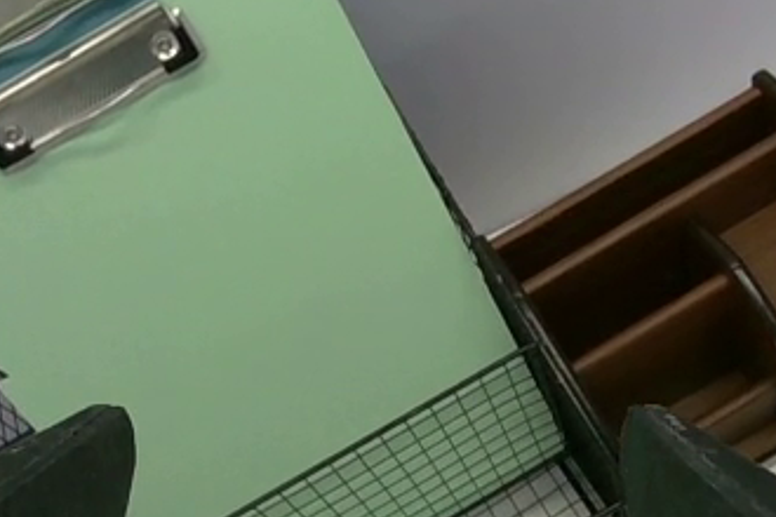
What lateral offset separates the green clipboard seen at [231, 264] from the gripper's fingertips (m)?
0.073 m left
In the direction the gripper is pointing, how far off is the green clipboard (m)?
0.197 m
